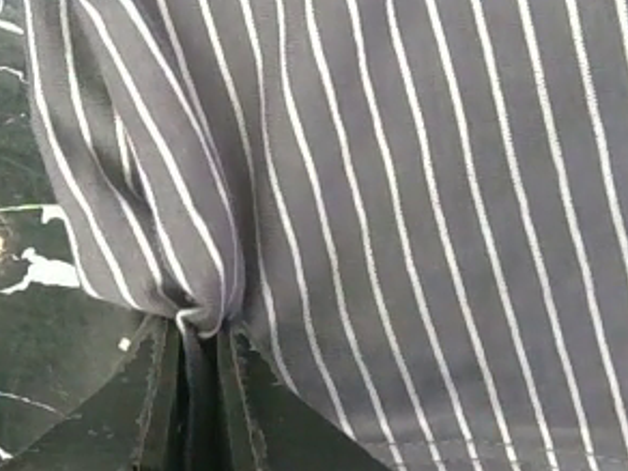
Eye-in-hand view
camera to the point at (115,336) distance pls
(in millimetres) Around 168 mm.
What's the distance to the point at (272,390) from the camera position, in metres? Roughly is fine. Estimated at 0.10 m.
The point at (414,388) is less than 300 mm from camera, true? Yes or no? Yes
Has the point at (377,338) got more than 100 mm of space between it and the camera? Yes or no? Yes
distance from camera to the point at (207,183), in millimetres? It's 141 mm away.
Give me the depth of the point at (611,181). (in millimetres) That's 149 mm.
